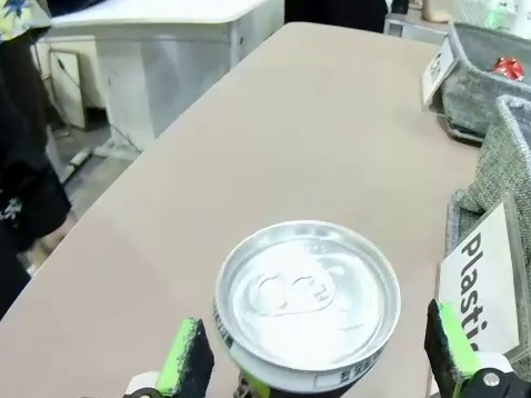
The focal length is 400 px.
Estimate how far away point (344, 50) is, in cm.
63.6
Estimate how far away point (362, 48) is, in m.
0.653
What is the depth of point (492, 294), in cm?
19.7
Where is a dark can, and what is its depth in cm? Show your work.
Location: (307, 299)
Edge pixels: (224, 341), (389, 336)
Size in the image = √((389 - 224)² + (341 - 336)²) = 165 px
Physical size ≈ 4.4 cm
Distance = focal length × physical size / size in the image = 400 × 4.4 / 165 = 10.7 cm
